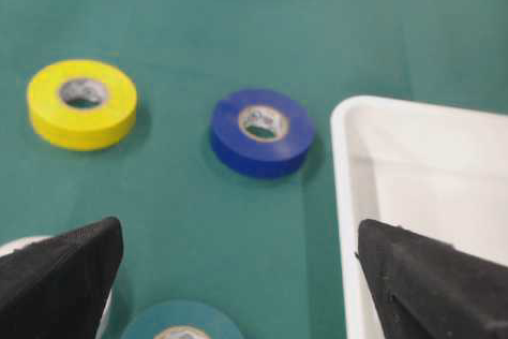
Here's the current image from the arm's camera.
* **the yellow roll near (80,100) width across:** 7 centimetres.
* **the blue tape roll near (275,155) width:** 7 centimetres.
